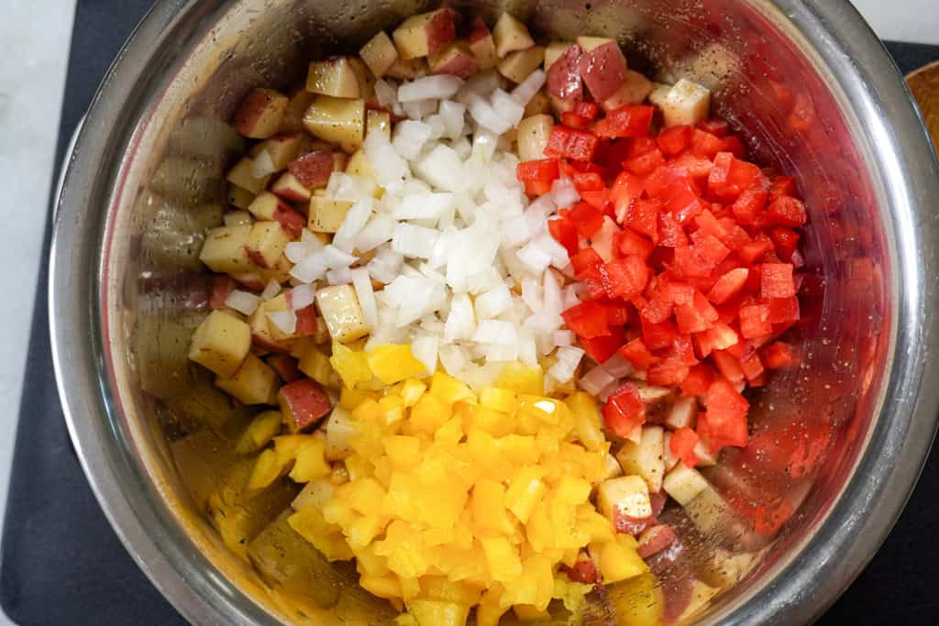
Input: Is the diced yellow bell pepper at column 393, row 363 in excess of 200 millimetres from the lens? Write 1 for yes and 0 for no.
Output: 1
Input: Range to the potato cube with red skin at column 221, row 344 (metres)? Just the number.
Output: 0.324
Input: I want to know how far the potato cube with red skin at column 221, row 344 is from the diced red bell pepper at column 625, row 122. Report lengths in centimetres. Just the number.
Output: 12.4
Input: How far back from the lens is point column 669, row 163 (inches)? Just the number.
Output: 13.0
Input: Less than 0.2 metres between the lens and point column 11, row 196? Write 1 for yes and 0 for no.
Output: 0
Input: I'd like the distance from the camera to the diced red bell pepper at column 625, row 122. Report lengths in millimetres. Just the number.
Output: 334
